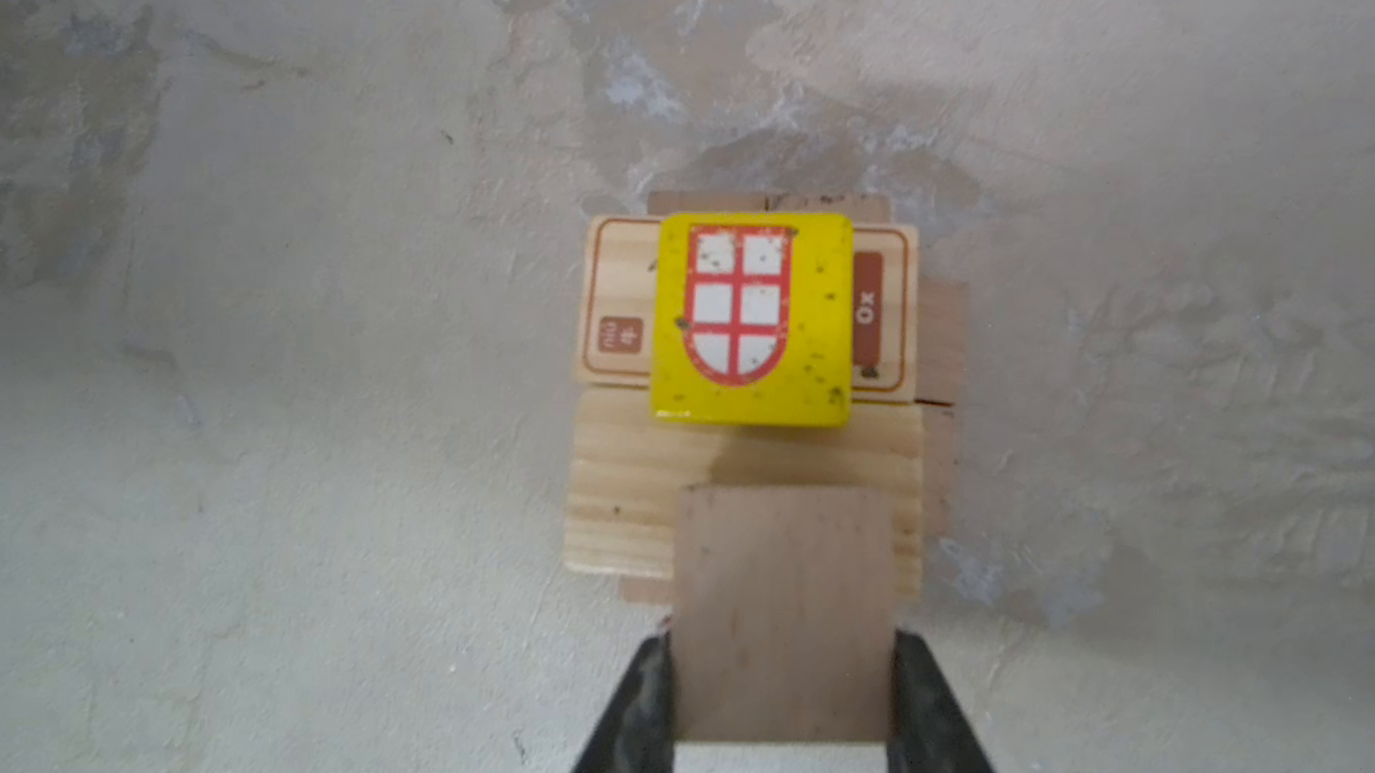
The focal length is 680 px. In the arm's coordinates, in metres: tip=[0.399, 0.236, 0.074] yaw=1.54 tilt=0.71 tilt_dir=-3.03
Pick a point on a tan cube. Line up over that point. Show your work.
Tan cube: pixel (782, 574)
Spot straight below the gripper: (772, 687)
Error right in the image ≈ 0.003 m
Error up in the image ≈ 0.015 m
Image right, in the arm's axes = (cos(yaw), sin(yaw)) = (cos(1.54), sin(1.54)) = (0.031, 1.000)
Image up, in the arm's axes = (-sin(yaw), cos(yaw)) = (-1.000, 0.031)
Move = error right * image right + error up * image up = 0.003 * (0.031, 1.000) + 0.015 * (-1.000, 0.031) = (-0.015, 0.003) m
New position = tip + move = (0.399, 0.236) + (-0.015, 0.003) = (0.384, 0.239) m
Length of the move = sqrt((-0.015)^2 + 0.003^2) = 0.015 m
Lined up already (within 0.02 m)? 0.015 < 0.02, so yes
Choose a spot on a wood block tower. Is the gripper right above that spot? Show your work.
Wood block tower: pixel (632, 480)
Spot straight below the gripper: (772, 687)
Error right in the image ≈ -0.026 m
Error up in the image ≈ 0.026 m
Image right, in the arm's axes = (cos(yaw), sin(yaw)) = (cos(1.54), sin(1.54)) = (0.031, 1.000)
Image up, in the arm's axes = (-sin(yaw), cos(yaw)) = (-1.000, 0.031)
Move = error right * image right + error up * image up = -0.026 * (0.031, 1.000) + 0.026 * (-1.000, 0.031) = (-0.027, -0.025) m
New position = tip + move = (0.399, 0.236) + (-0.027, -0.025) = (0.372, 0.211) m
Length of the move = sqrt((-0.027)^2 + (-0.025)^2) = 0.037 m
Lined up (within 0.02 m)? 0.037 >= 0.02, so no
